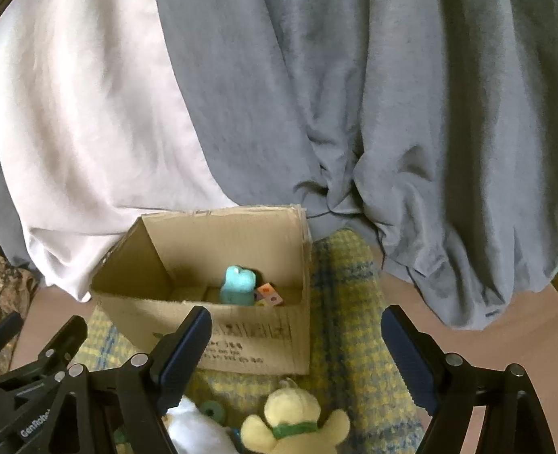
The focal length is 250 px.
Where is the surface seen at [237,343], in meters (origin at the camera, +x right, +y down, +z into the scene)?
(-0.039, 0.106, 0.210)

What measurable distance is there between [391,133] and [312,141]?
0.398ft

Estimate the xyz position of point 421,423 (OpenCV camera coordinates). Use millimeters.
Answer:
(158, 222, 180)

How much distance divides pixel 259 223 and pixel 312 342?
16.9cm

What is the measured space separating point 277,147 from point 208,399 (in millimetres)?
331

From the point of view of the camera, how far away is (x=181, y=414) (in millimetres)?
189

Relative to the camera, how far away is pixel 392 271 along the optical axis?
380 mm

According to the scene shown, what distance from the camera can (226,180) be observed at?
0.424 metres

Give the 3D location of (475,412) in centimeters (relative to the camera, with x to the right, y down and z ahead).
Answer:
(24.2, 23.0, 16.9)

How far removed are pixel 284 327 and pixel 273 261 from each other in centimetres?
15.8

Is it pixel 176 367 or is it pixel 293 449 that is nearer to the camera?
pixel 176 367

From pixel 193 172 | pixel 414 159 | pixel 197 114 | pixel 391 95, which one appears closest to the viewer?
pixel 391 95

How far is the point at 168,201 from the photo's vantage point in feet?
1.283

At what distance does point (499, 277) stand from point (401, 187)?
0.205m

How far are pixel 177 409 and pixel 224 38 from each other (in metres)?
0.414

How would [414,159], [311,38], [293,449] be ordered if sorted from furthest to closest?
[414,159] > [311,38] > [293,449]

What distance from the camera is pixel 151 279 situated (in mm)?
332

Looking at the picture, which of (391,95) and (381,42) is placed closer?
(381,42)

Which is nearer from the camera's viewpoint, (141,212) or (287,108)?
(287,108)

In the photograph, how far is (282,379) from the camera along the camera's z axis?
258 millimetres

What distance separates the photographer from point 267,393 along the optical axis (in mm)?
245

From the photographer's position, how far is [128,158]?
0.313m

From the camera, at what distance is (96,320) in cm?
34.9
